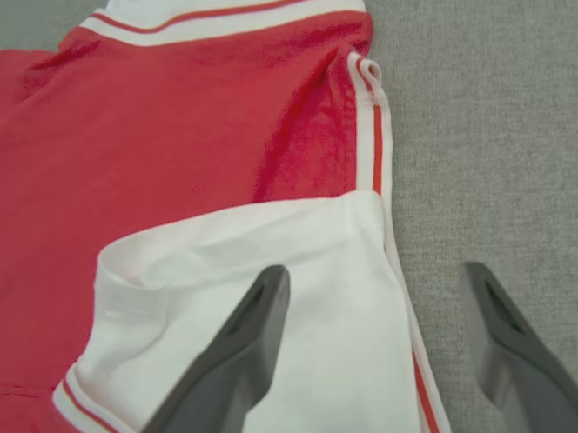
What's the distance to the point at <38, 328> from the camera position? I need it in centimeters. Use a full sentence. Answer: By my estimate, the point at <38, 328> is 21.2 cm from the camera.
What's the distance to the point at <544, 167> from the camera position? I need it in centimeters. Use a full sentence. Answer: By my estimate, the point at <544, 167> is 16.4 cm from the camera.
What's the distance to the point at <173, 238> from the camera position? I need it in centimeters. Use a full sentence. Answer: By my estimate, the point at <173, 238> is 18.0 cm from the camera.
